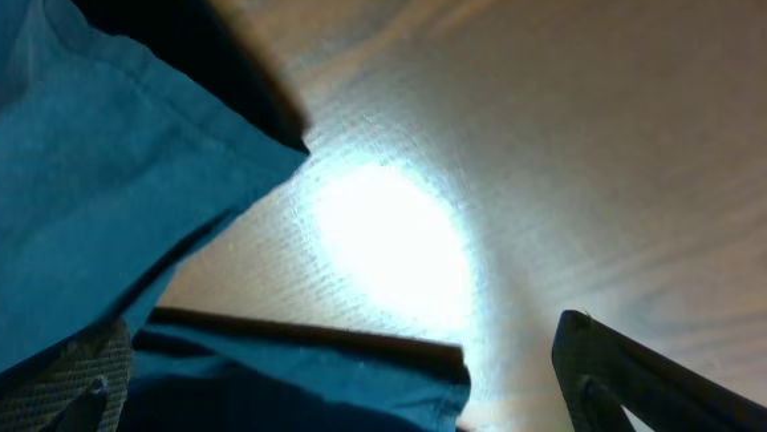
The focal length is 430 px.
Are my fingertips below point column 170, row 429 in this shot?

No.

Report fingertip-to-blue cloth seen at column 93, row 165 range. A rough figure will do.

16cm.

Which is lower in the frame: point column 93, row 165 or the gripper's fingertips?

The gripper's fingertips.

